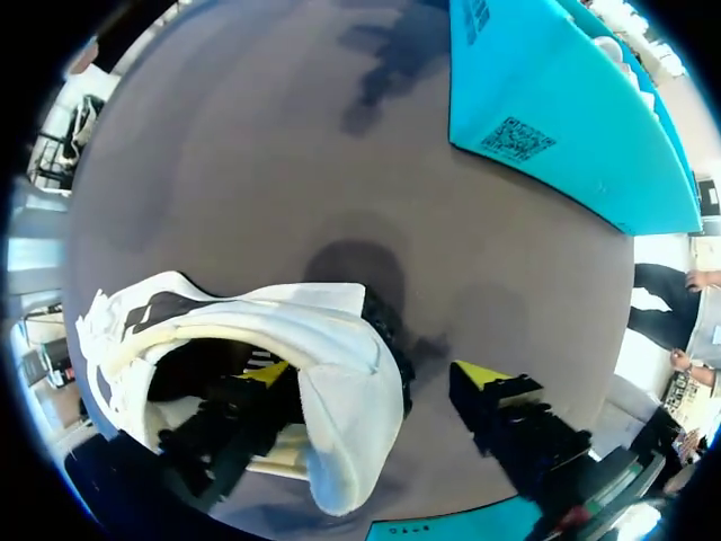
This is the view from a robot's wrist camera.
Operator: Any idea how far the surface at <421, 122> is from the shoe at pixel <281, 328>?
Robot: 7.0 inches
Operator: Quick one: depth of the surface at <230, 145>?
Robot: 5.8 inches
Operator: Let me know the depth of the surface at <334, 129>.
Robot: 6.1 inches
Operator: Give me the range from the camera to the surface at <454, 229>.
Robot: 6.5 inches
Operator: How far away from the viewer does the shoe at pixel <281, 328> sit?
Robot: 3.2 inches
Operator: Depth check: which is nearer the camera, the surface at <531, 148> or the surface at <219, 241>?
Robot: the surface at <531, 148>
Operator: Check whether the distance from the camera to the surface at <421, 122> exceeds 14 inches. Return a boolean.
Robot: false
